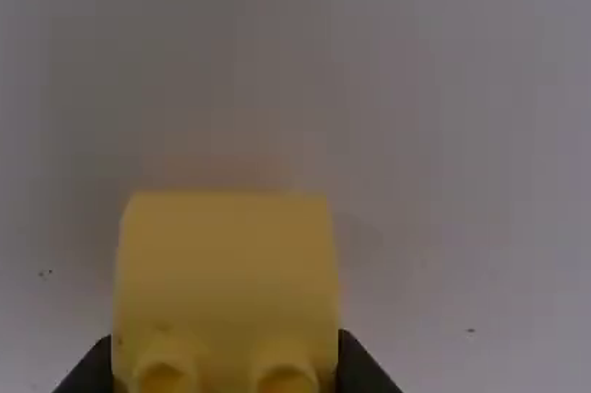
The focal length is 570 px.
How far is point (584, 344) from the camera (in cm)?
13.1
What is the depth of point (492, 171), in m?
0.108
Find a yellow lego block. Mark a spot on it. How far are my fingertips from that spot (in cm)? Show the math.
Where the fingertips would meet: at (226, 364), depth: about 9.5 cm
Yellow lego block: at (226, 338), depth: about 7.9 cm
Forward = object depth - fingertip depth = 7.9 - 9.5 = -1.6 cm
Right of the fingertips: about 0.0 cm
Down from the fingertips: about -0.9 cm
Total distance = sqrt(forward^2 + right^2 + down^2) = sqrt((-1.6)^2 + 0.0^2 + (-0.9)^2) = 1.8 cm
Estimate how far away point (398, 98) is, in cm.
10.0
